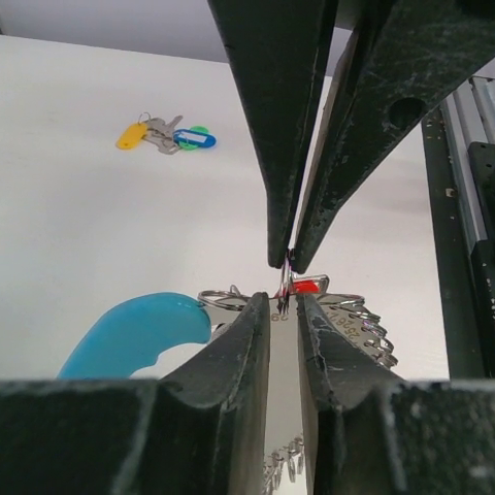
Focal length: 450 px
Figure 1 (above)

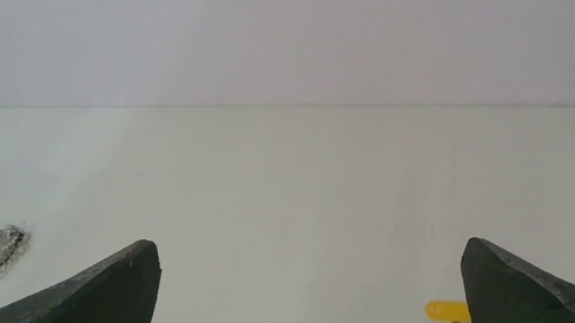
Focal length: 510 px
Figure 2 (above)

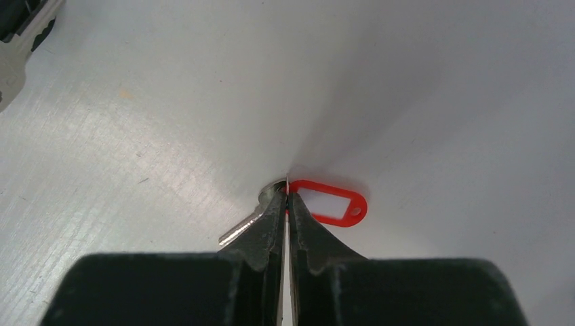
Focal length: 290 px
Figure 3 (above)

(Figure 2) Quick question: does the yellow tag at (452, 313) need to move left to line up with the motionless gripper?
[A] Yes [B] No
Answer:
A
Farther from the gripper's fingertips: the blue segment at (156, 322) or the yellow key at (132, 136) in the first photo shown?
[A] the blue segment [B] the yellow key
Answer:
B
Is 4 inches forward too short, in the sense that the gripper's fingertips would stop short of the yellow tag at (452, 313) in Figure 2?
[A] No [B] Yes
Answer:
B
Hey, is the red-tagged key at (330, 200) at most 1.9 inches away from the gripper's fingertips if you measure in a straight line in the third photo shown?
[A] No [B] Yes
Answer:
B
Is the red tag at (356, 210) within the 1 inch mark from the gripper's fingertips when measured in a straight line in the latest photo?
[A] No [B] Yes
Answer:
A
